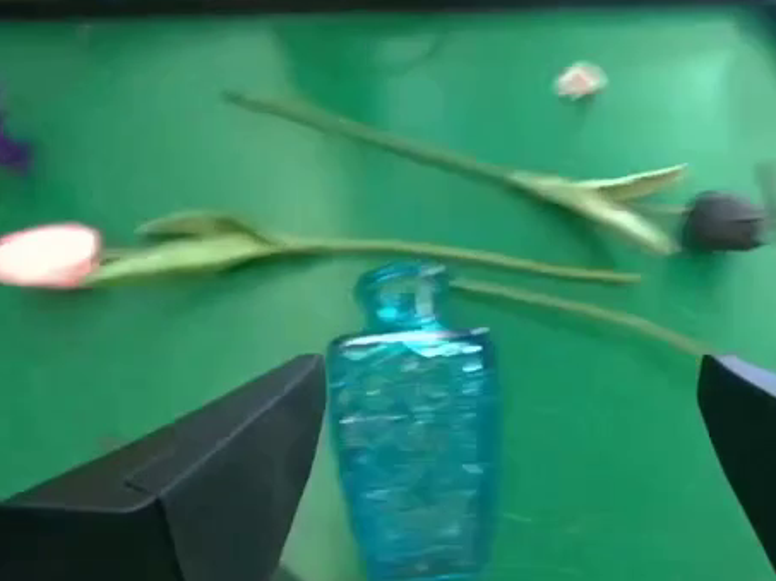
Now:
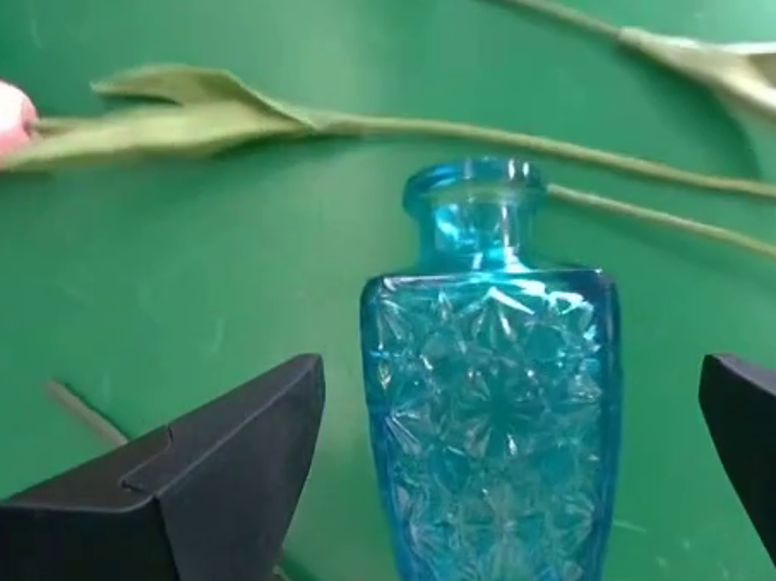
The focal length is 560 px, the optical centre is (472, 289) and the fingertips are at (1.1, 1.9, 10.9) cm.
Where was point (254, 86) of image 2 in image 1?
[252, 223]
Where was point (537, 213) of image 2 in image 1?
[450, 298]
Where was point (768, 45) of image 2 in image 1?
[611, 180]
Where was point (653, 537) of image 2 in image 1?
[538, 525]
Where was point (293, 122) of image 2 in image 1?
[279, 245]
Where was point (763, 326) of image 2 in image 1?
[617, 373]
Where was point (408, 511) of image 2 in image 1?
[360, 486]
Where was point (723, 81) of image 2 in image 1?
[580, 206]
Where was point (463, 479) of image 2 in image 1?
[393, 460]
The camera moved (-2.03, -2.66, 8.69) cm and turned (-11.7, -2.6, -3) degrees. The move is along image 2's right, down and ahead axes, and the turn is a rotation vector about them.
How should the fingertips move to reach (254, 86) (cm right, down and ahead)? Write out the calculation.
Match in image 1: (252, 223)
Lens distortion: small
Without the rotation = (252, 223) rotated by (11.7, 2.6, 3) degrees = (278, 93)
Disparity in x = 278 − 254 = 24 px
Pixels from centre = 278 − 472 = -194 px
Depth = (focal length × move right − pixels from centre × move ahead) / disparity = (560 × (-2.03) − (-194) × 8.69) / 24 = (-1136.8 − (-1685.86)) / 24 = 549.06 / 24 = 22.9 cm
Right of the camera = (x − centre x) × depth / focal length = (254 − 472) × 22.9 / 560 = -8.9 cm
Down from the camera = (y − centre y) × depth / focal length = (86 − 289) × 22.9 / 560 = -8.3 cm
From the fingertips = (right, down, depth) − fingertips = (-8.9, -8.3, 22.9) − (1.1, 1.9, 10.9) = (-10.0, -10.2, 12.0) cm
Between the fingers? no
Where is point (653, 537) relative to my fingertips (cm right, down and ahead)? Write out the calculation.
Match in image 1: (538, 525)
Lens distortion: small
Without the rotation = (538, 525) rotated by (11.7, 2.6, 3) degrees = (550, 404)
Disparity in y = 404 − 537 = -133 px
Pixels from centre = 404 − 289 = 115 px
Depth = (focal length × move down − pixels from centre × move ahead) / disparity = (560 × (-2.66) − 115 × 8.69) / (-133) = (-1489.6 − 999.35) / (-133) = -2488.95 / (-133) = 18.7 cm
Right of the camera = (x − centre x) × depth / focal length = (653 − 472) × 18.7 / 560 = 6.0 cm
Down from the camera = (y − centre y) × depth / focal length = (537 − 289) × 18.7 / 560 = 8.3 cm
From the fingertips = (right, down, depth) − fingertips = (6.0, 8.3, 18.7) − (1.1, 1.9, 10.9) = (4.9, 6.4, 7.8) cm
Between the fingers? no
